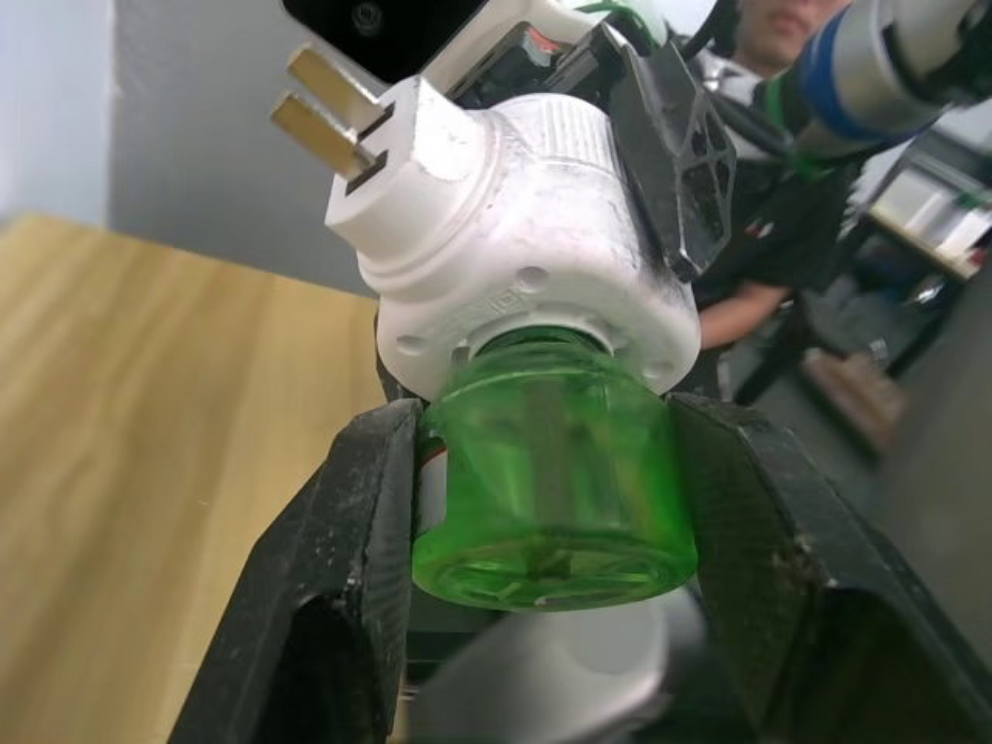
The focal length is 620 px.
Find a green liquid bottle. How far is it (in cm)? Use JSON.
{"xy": [549, 495], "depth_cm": 7.5}
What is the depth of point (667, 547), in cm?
7.9
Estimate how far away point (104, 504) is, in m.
0.299
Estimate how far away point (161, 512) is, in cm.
30.7
